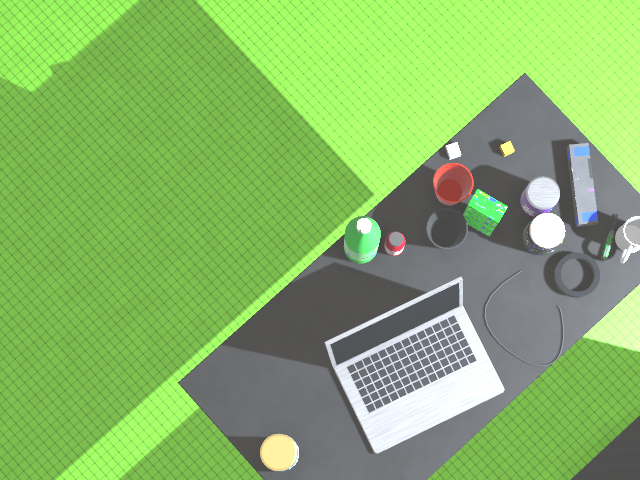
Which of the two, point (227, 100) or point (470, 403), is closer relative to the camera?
point (470, 403)

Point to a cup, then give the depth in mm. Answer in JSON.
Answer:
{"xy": [452, 183], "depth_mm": 3665}

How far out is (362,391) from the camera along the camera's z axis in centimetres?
358.7

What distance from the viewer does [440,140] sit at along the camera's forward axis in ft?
15.02

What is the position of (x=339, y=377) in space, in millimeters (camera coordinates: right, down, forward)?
(43, 302, 3592)

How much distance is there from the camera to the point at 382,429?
140.75 inches

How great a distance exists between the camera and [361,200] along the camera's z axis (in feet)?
14.94

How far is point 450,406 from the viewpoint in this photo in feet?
11.75

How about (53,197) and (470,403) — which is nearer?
(470,403)

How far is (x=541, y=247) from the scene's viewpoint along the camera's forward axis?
11.663ft

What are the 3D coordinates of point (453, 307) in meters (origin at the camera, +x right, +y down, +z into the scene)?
(0.293, 0.148, 3.594)

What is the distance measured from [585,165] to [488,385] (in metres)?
0.54

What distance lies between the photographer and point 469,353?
359.9cm

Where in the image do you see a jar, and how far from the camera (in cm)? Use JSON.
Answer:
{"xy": [544, 234], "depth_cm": 354.3}

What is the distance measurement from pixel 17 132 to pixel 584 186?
5.676 ft

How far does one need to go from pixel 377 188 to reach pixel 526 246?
38.78 inches

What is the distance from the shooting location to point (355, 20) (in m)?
4.63

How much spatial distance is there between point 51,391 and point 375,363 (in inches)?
48.62

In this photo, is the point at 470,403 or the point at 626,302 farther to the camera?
the point at 626,302
